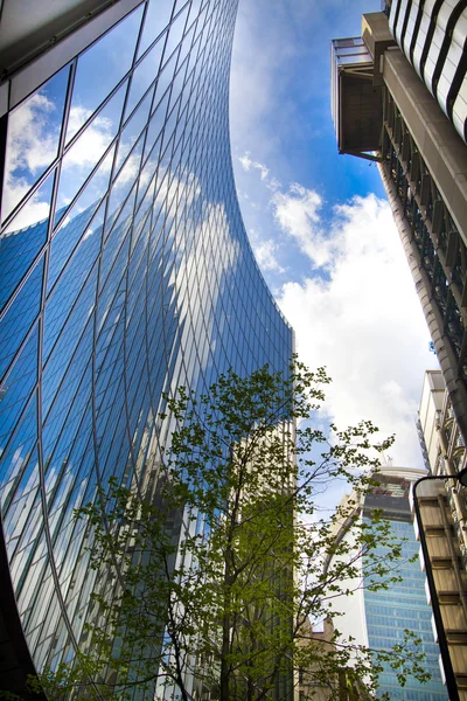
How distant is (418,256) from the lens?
32875 mm

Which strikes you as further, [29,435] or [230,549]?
[29,435]

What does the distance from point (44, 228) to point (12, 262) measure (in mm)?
1343

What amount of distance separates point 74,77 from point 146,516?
1143cm

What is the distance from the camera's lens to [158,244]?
101 ft

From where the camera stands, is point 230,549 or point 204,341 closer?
point 230,549

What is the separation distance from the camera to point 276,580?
1495cm

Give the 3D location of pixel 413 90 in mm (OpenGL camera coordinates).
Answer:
(10603, 15269, -28328)

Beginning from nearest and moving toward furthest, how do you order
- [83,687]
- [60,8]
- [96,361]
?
[60,8]
[83,687]
[96,361]

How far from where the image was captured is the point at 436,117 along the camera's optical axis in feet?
82.4

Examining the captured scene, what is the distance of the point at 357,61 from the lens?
39.4 metres

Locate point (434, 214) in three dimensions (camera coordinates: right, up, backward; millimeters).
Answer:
(11107, 7501, -26578)

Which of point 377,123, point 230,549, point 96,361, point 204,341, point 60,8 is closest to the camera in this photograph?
point 60,8

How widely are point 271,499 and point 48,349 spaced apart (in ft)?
30.9

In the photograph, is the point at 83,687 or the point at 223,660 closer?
the point at 223,660

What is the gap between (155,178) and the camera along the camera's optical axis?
28.7 m

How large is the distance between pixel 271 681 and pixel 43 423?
1140 centimetres

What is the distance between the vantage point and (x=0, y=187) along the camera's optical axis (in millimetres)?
8914

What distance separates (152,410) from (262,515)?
592 inches

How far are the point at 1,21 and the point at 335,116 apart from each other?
1755 inches

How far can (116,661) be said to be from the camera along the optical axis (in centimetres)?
1005

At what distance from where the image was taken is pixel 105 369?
23.0 m

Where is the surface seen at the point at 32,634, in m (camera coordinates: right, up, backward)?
(-6.74, -9.52, -16.14)
